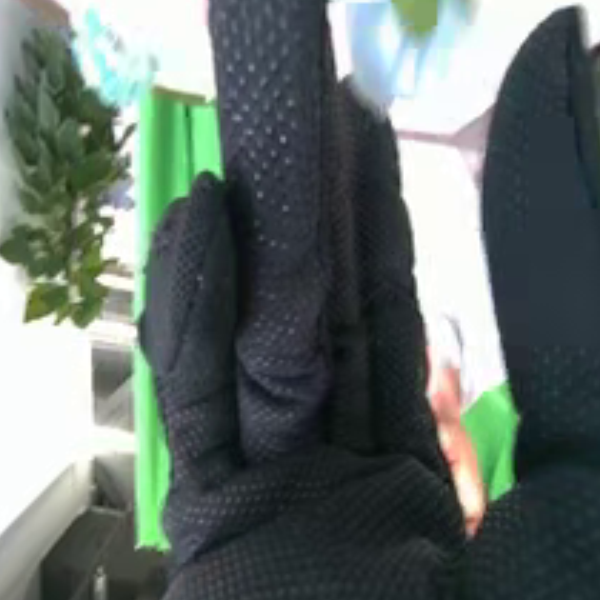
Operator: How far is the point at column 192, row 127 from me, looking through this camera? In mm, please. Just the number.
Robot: 1220
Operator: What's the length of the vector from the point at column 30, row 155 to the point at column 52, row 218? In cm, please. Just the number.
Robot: 20.9
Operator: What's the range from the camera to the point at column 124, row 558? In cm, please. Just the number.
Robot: 236.6
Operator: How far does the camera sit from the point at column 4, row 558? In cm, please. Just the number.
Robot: 208.7
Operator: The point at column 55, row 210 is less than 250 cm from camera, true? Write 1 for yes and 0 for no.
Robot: 1
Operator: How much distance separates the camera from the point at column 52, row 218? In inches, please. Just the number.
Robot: 72.4
